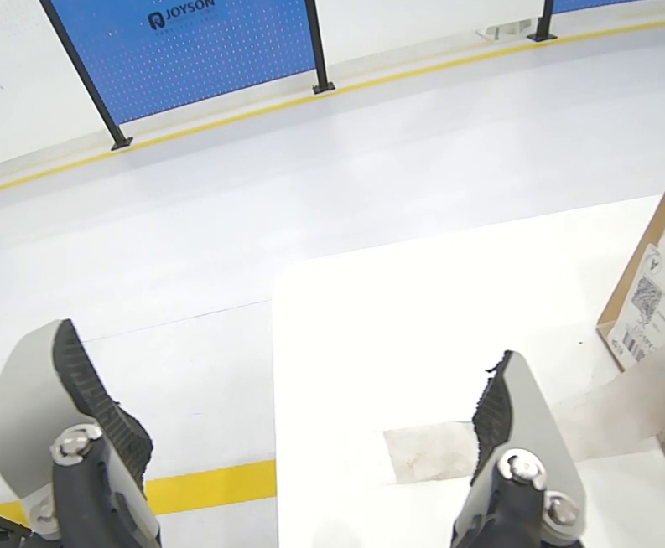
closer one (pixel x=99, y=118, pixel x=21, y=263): pixel x=21, y=263
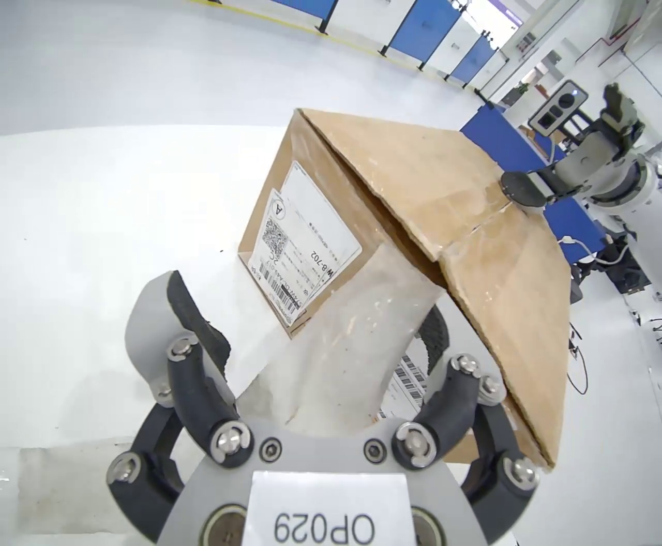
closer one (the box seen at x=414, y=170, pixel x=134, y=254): the box seen at x=414, y=170
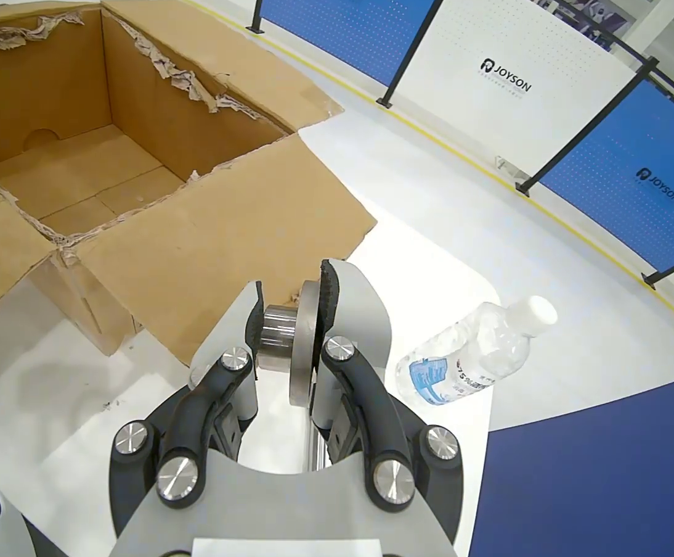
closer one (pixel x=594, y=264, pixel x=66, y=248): pixel x=66, y=248
